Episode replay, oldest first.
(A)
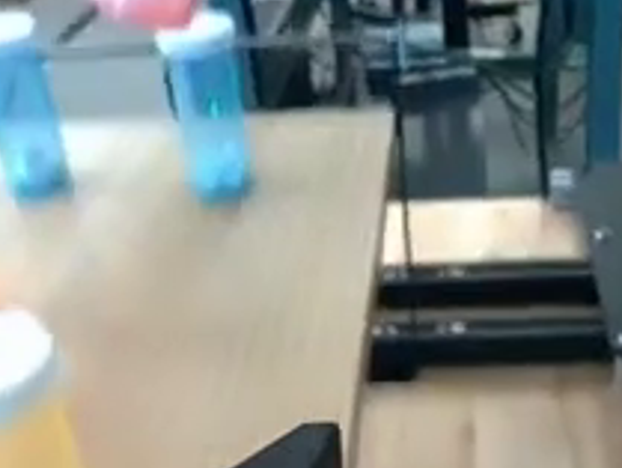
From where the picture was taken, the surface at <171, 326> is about 11.5 inches away.
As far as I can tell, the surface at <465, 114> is 97.2 inches from the camera.
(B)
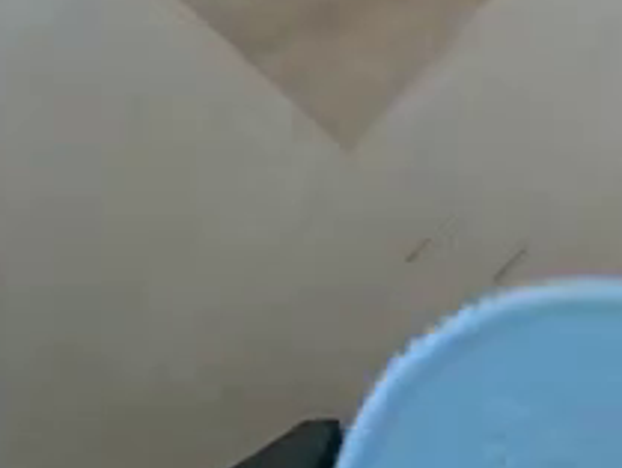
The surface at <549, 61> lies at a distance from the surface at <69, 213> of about 2.3 inches.
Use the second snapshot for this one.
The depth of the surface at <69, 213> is 4.6 inches.
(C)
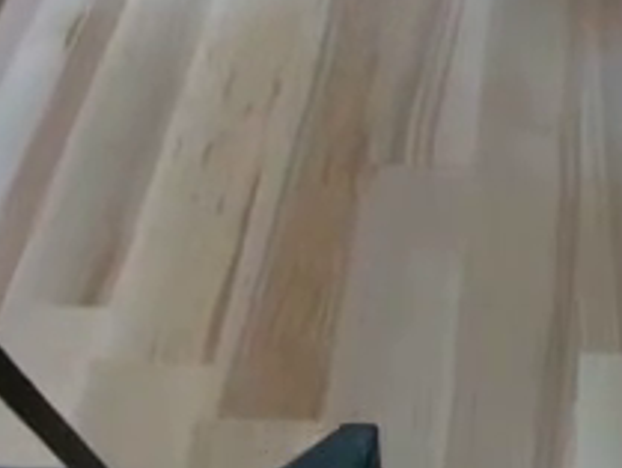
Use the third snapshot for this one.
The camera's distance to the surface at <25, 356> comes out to 14.7 inches.
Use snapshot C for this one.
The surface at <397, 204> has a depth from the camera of 15.0 inches.
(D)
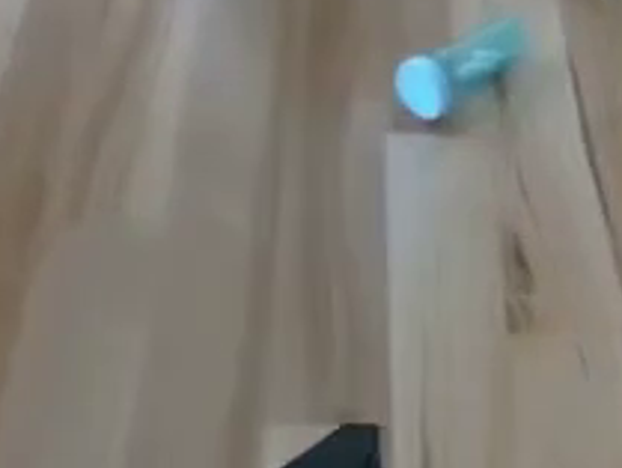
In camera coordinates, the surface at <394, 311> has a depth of 14.0 inches.
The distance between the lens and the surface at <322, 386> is 13.2 inches.
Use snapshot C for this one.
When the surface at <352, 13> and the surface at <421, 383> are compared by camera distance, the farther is the surface at <352, 13>.
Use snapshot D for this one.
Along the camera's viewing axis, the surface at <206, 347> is 13.7 inches out.
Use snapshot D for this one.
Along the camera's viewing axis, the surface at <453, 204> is 15.3 inches out.
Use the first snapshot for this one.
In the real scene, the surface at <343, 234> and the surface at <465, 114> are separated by 86.5 inches, point to point.
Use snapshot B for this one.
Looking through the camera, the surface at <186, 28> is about 4.6 inches away.
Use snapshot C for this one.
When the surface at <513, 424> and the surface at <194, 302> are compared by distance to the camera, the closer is the surface at <513, 424>.
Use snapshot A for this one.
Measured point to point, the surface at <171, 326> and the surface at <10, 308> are 2.1 inches apart.
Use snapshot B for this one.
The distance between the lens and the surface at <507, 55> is 4.3 inches.
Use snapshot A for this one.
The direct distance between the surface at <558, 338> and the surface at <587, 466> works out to 3.1 inches.
